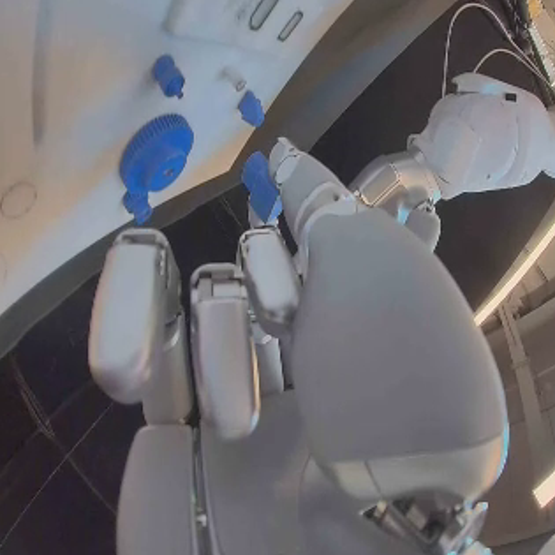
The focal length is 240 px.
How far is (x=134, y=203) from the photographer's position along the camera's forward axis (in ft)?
0.59

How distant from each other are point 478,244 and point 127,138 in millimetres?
1260

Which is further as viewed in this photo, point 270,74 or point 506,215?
point 506,215

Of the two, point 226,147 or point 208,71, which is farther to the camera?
point 226,147

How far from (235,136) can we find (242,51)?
124 millimetres

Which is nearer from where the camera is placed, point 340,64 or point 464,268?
point 340,64

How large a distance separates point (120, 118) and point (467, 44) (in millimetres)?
749

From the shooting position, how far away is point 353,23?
19.7 cm

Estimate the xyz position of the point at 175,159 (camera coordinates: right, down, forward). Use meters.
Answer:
(-0.080, -0.069, 0.165)

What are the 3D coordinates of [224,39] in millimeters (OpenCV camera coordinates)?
(-38, -114, 116)

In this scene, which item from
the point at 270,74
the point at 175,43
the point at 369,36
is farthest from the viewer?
the point at 369,36

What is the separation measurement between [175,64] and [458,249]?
3.817 ft

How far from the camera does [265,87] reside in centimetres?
21.4

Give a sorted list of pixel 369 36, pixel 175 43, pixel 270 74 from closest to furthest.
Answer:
pixel 175 43 < pixel 270 74 < pixel 369 36

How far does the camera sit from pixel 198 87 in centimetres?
14.7

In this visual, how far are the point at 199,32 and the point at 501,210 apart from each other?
4.275 feet

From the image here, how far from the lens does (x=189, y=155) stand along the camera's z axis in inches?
8.70

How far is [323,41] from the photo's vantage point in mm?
200

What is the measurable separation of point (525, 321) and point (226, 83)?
3.46 meters

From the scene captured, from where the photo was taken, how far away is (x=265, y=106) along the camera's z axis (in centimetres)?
25.2

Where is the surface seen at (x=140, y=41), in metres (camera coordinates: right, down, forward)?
(-0.073, -0.088, 0.085)

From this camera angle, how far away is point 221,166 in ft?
1.01

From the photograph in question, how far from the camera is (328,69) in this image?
277 mm
